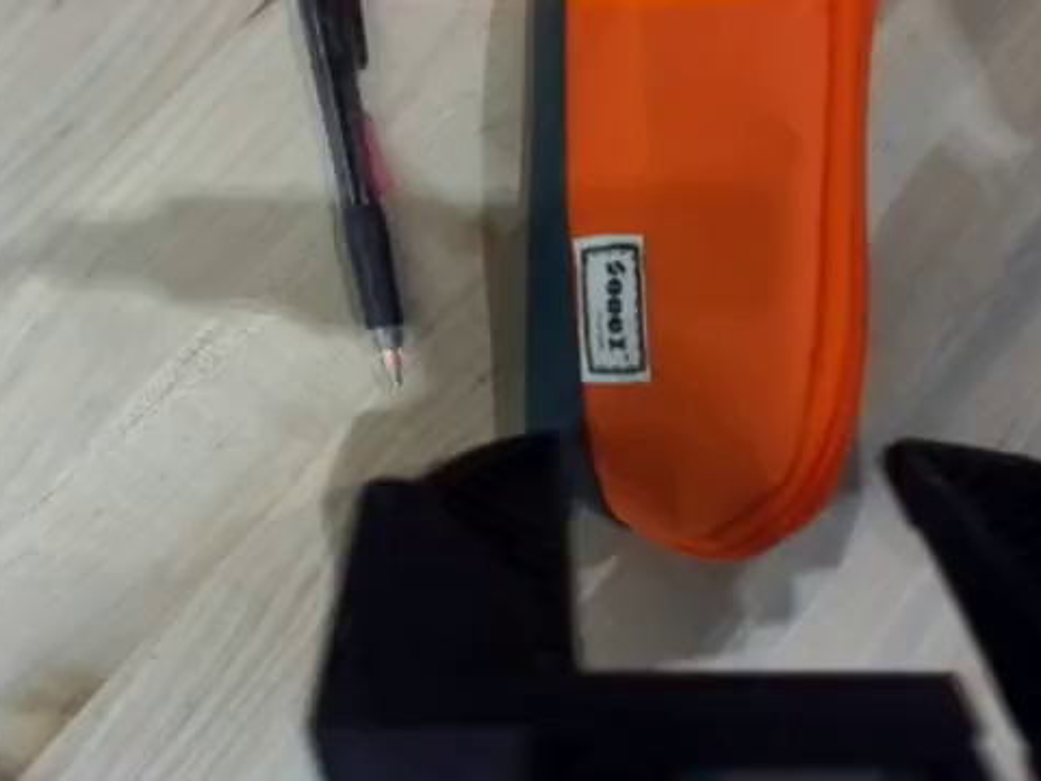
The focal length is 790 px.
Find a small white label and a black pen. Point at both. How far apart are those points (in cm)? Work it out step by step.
Small white label: at (614, 356), depth ≈ 20.1 cm
Black pen: at (335, 31), depth ≈ 21.5 cm
Difference across the image ≈ 11.7 cm
Depth difference = 21.5 - 20.1 = 1.4 cm
Distance = √(difference across the image² + depth difference²) = √(11.7² + 1.4²) = 11.8 cm
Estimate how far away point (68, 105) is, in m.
0.206
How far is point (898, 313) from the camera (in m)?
0.276
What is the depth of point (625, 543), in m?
0.253
